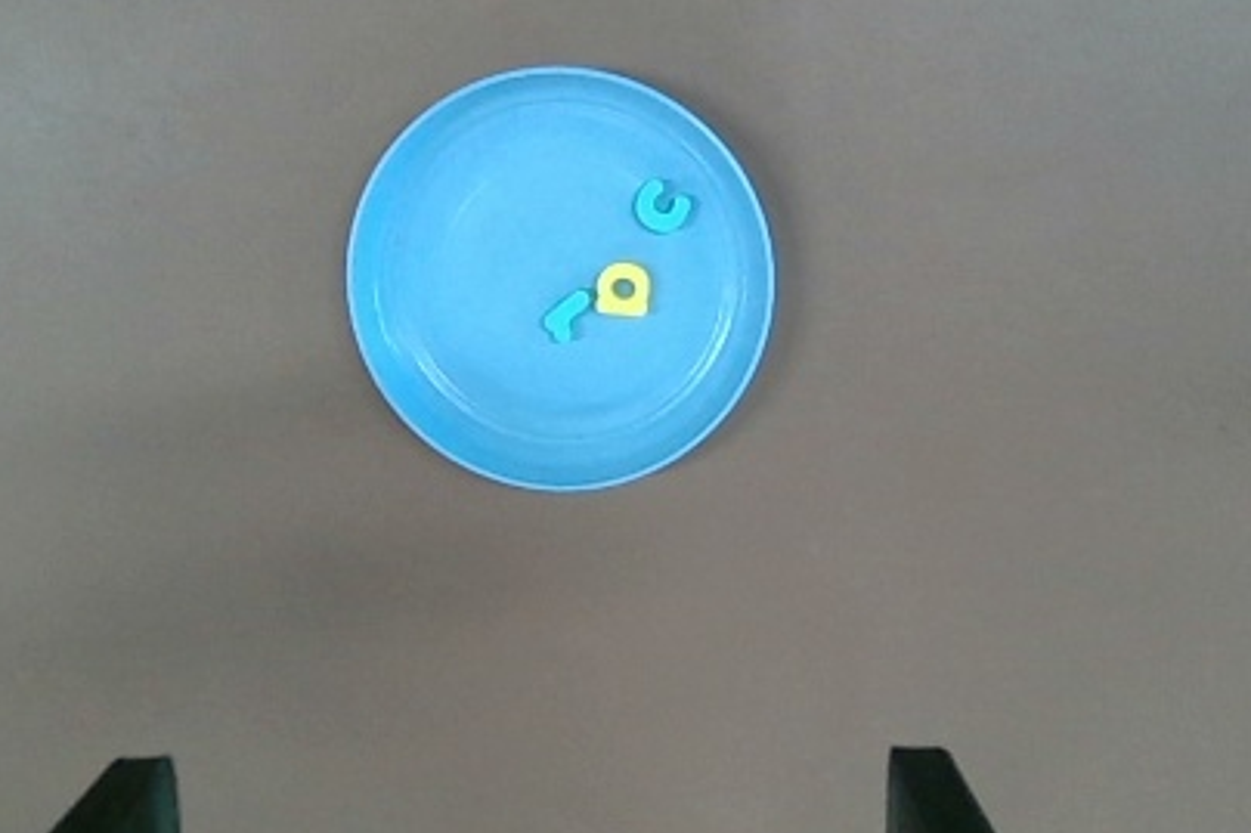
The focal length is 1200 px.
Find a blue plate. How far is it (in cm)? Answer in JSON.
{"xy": [459, 289], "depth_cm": 57.4}
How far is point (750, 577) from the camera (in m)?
0.60
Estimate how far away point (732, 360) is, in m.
0.56
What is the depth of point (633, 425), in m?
0.57
